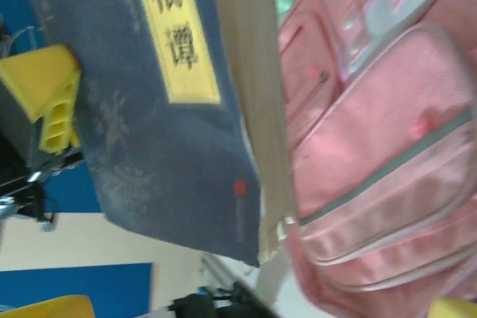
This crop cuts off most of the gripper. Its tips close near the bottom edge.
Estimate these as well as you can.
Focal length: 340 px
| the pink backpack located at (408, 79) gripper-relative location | Right 11.3 cm, then up 3.6 cm, then forward 19.7 cm. |
